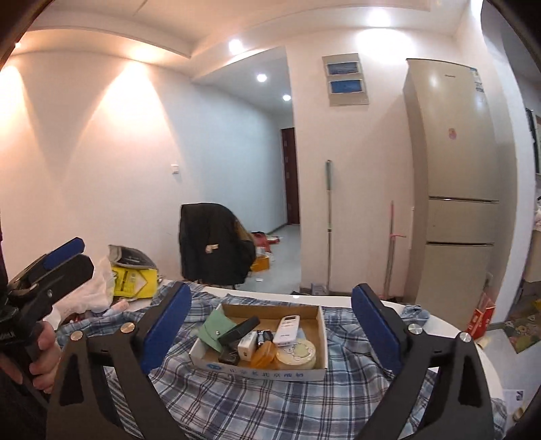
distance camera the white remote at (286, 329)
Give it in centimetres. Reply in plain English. The white remote at (286, 329) has a depth from the camera of 35.5 centimetres.
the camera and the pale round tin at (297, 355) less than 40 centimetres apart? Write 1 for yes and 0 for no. 1
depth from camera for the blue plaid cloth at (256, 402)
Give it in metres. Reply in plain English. The distance from the camera to the blue plaid cloth at (256, 402) is 0.238 metres.
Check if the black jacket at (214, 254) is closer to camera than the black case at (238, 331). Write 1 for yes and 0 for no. 0
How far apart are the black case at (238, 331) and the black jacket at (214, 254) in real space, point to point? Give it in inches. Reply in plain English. The direct distance between the black case at (238, 331) and the black jacket at (214, 254) works out to 49.9 inches.
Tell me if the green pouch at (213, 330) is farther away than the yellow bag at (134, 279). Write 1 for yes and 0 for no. 0
